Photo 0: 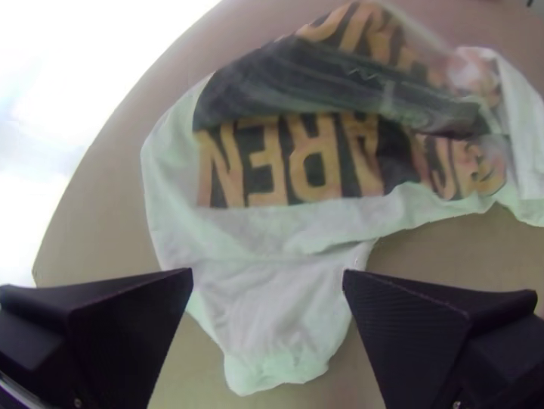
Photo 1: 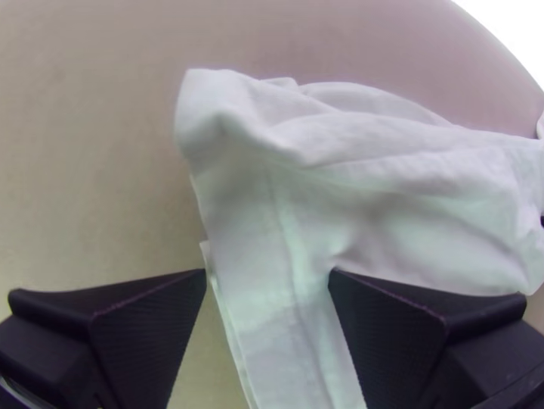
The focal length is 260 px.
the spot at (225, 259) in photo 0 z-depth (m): 0.280
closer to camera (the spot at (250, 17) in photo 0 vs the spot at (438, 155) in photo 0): spot at (438, 155) in photo 0
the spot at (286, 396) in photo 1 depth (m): 0.110
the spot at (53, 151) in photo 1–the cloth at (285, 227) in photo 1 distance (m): 0.128
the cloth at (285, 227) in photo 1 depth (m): 0.112
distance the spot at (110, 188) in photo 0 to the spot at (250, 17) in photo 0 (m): 0.352
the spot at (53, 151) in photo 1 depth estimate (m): 0.101
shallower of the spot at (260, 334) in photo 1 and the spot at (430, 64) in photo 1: spot at (260, 334) in photo 1
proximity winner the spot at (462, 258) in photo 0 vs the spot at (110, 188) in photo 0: spot at (462, 258) in photo 0
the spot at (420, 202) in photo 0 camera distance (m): 0.210
